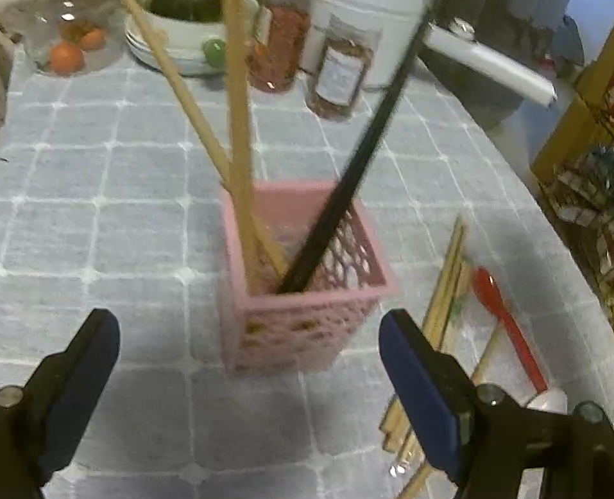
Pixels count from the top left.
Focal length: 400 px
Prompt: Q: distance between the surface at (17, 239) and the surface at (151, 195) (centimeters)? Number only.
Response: 11.7

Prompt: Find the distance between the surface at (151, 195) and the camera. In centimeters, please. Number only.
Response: 30.1

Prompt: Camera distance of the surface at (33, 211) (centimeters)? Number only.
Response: 25.8

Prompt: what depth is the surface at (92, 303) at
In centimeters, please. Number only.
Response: 23.5

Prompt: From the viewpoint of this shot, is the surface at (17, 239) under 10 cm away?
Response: No.

